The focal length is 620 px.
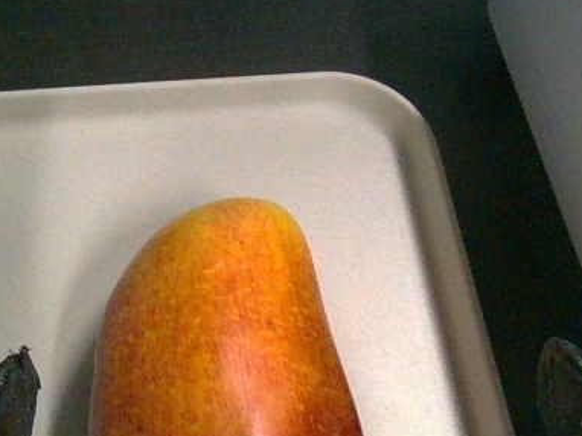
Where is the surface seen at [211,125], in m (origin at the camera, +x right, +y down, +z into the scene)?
(-0.028, -0.032, 0.213)

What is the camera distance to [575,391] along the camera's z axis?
93 mm

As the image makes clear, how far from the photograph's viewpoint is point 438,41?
247 millimetres

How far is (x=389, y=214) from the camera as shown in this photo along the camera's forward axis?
200 mm

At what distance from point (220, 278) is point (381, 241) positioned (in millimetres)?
80

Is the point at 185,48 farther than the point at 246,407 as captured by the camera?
Yes

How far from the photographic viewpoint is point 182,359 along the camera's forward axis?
0.381ft

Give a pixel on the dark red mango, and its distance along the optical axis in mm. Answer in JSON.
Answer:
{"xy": [230, 410], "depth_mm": 111}

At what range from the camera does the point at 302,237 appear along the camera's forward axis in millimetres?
163

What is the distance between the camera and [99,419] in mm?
121

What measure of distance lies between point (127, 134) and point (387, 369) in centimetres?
11.5

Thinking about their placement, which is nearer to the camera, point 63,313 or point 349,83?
point 63,313

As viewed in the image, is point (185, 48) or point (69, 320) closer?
point (69, 320)

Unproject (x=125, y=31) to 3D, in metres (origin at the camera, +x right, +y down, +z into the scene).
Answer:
(-0.065, -0.074, 0.240)

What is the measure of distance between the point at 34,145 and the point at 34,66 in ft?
0.136

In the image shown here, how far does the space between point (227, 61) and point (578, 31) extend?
11.7 centimetres

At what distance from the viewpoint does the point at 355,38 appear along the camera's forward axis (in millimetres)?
245

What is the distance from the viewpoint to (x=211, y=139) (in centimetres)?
21.1
